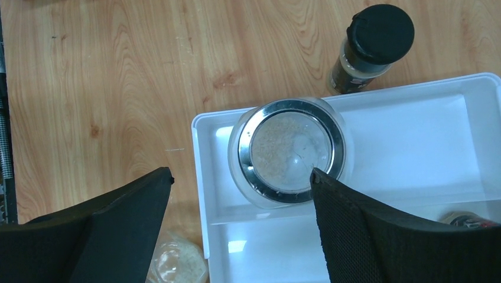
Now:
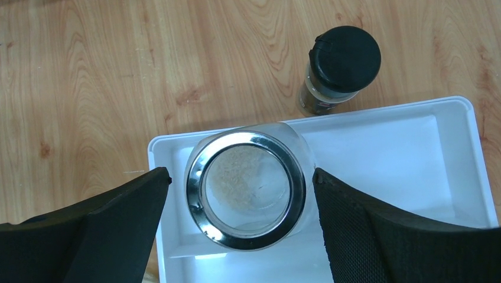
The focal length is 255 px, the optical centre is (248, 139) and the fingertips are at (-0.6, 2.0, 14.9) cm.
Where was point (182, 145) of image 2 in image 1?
[220, 123]
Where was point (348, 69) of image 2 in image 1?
[383, 43]
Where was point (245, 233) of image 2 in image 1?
[291, 188]
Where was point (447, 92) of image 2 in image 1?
[476, 72]
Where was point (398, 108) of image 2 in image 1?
[428, 85]
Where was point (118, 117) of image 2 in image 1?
[160, 100]
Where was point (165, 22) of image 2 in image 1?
[202, 12]
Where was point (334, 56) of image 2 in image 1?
[371, 32]
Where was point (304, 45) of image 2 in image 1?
[333, 30]
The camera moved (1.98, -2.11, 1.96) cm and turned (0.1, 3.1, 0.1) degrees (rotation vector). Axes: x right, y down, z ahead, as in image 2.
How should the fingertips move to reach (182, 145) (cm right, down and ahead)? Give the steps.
In image 1: (220, 123)
Lens distortion: small
With the camera's turn undone = (220, 123) rotated by (-0.1, -3.1, -0.1) degrees = (206, 123)
Parallax in x = 206 - 182 = 24 px
Pixels from centre = 206 - 248 = -42 px
Depth = (focal length * move right - pixels from centre * move ahead) / parallax = (255 * 1.98 - (-42) * 1.96) / 24 = (504.9 - (-82.32)) / 24 = 587.22 / 24 = 24.5 cm
Right of the camera = (x - centre x) * depth / focal length = (182 - 248) * 24.5 / 255 = -6.3 cm
Down from the camera = (y - centre y) * depth / focal length = (145 - 139) * 24.5 / 255 = 0.6 cm
Offset = (right, down, depth) - fingertips = (-6.3, 0.6, 24.5) - (-0.6, 2.0, 14.9) = (-5.7, -1.4, 9.6) cm
Between the fingers? no
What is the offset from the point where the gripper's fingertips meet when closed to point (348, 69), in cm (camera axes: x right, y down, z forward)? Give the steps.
In image 1: (383, 43)
Lens distortion: small
With the camera's turn undone = (383, 43) rotated by (-0.1, -3.1, -0.1) degrees = (366, 46)
Parallax in y = 46 - 69 = -23 px
Pixels from centre = 46 - 139 = -93 px
Depth = (focal length * move down - pixels from centre * move ahead) / parallax = (255 * (-2.11) - (-93) * 1.96) / (-23) = (-538.05 - (-182.28)) / (-23) = -355.77 / (-23) = 15.5 cm
Right of the camera = (x - centre x) * depth / focal length = (348 - 248) * 15.5 / 255 = 6.1 cm
Down from the camera = (y - centre y) * depth / focal length = (69 - 139) * 15.5 / 255 = -4.3 cm
Offset = (right, down, depth) - fingertips = (6.1, -4.3, 15.5) - (-0.6, 2.0, 14.9) = (6.7, -6.3, 0.6) cm
Between the fingers? no
